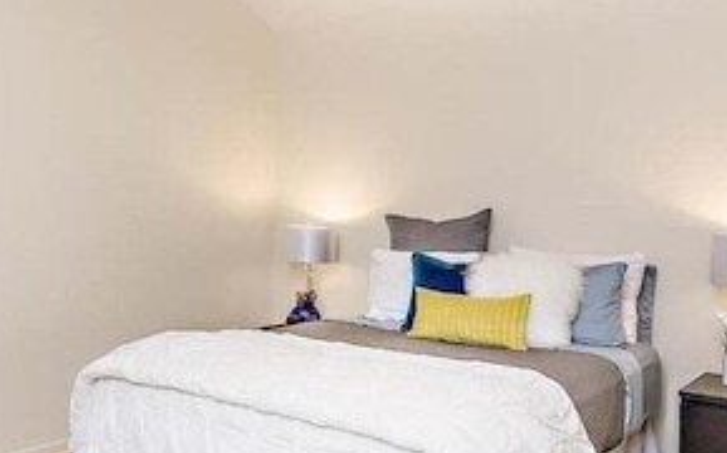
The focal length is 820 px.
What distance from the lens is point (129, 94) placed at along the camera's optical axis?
428cm

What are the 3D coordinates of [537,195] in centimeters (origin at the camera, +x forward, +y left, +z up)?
(441, -86, 16)

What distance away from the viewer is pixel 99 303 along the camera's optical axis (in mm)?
4156

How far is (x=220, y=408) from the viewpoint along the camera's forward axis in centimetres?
268

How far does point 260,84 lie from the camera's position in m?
5.24

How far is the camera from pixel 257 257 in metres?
5.27

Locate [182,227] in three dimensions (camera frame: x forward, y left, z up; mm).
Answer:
(4657, 1048, -8)

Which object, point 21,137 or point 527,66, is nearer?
point 21,137

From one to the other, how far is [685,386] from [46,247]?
9.58 ft

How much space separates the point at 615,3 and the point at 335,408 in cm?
267

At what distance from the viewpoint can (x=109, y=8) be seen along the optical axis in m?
4.15

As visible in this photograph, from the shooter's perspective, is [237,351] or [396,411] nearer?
[396,411]

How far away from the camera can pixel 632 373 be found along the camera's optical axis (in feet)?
11.6

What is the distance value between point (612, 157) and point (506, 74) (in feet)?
2.33

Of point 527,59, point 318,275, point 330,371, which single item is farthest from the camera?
point 318,275

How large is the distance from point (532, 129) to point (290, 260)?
62.9 inches

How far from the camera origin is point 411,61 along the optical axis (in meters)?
4.82

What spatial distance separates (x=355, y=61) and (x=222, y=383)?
2820 millimetres

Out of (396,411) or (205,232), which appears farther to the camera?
(205,232)

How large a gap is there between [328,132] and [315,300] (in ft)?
3.46

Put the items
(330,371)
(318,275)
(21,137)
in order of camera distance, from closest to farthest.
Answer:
(330,371) → (21,137) → (318,275)

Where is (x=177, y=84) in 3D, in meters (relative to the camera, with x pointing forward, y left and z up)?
(4.58, 1.06, 0.81)

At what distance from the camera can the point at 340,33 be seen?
508cm
